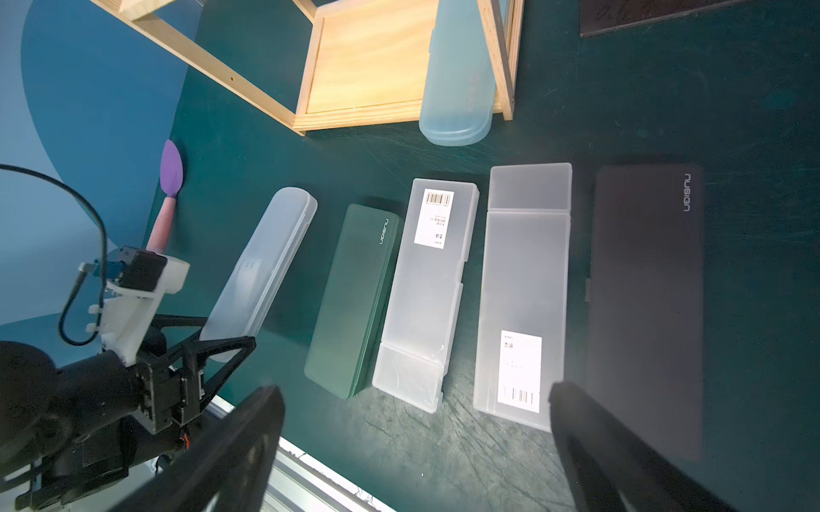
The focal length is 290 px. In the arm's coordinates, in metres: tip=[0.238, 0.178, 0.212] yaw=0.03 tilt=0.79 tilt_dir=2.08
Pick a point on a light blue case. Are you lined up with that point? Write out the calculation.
Light blue case: at (457, 88)
Spot straight below the gripper: (495, 351)
Gap right in the image ≈ -0.021 m
Gap up in the image ≈ 0.241 m
Image right, in the arm's axes = (cos(yaw), sin(yaw)) = (cos(0.03), sin(0.03)) = (1.000, 0.030)
Image up, in the arm's axes = (-sin(yaw), cos(yaw)) = (-0.030, 1.000)
Move = gap right × image right + gap up × image up = -0.021 × (1.000, 0.030) + 0.241 × (-0.030, 1.000) = (-0.028, 0.240) m
Target = tip + move = (0.238, 0.178) + (-0.028, 0.240) = (0.210, 0.418) m
Distance to move = √((-0.028)² + 0.240²) = 0.242 m
Lined up (within 0.02 m)? 0.242 ≥ 0.02, so no
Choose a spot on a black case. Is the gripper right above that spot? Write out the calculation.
Black case: at (647, 311)
Spot straight below the gripper: (495, 351)
Gap right in the image ≈ 0.114 m
Gap up in the image ≈ 0.033 m
Image right, in the arm's axes = (cos(yaw), sin(yaw)) = (cos(0.03), sin(0.03)) = (1.000, 0.030)
Image up, in the arm's axes = (-sin(yaw), cos(yaw)) = (-0.030, 1.000)
Move = gap right × image right + gap up × image up = 0.114 × (1.000, 0.030) + 0.033 × (-0.030, 1.000) = (0.113, 0.036) m
Target = tip + move = (0.238, 0.178) + (0.113, 0.036) = (0.351, 0.214) m
Distance to move = √(0.113² + 0.036²) = 0.119 m
Lined up (within 0.02 m)? 0.119 ≥ 0.02, so no
